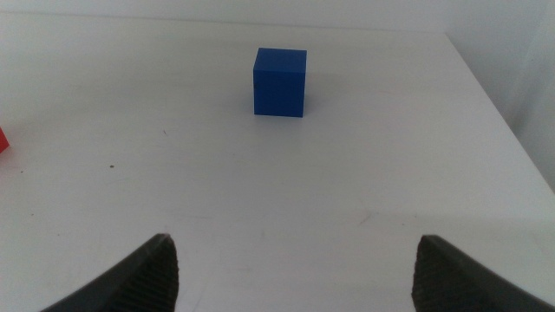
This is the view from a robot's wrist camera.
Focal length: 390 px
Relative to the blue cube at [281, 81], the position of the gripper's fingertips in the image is lower.
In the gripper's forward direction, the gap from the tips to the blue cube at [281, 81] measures 0.285 meters.
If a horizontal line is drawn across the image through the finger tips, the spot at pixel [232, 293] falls below it.
